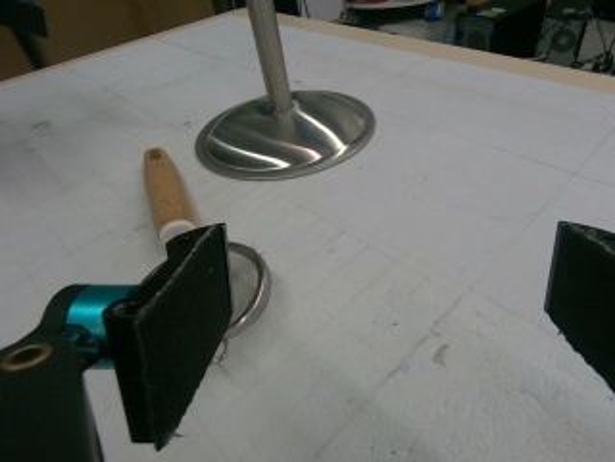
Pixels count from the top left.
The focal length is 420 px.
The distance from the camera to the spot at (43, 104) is 0.475 meters.
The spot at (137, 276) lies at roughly 0.241 meters from the camera.
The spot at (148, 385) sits 0.065 meters from the camera.
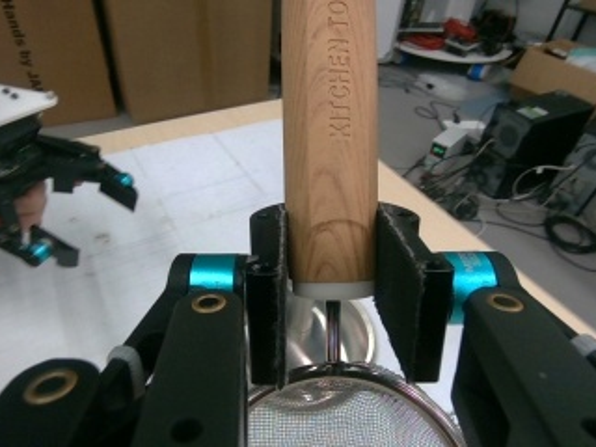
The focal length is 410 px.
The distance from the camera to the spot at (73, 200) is 0.506 meters.
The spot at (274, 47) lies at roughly 2.313 meters from the camera.
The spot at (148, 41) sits 1.690 meters from the camera.
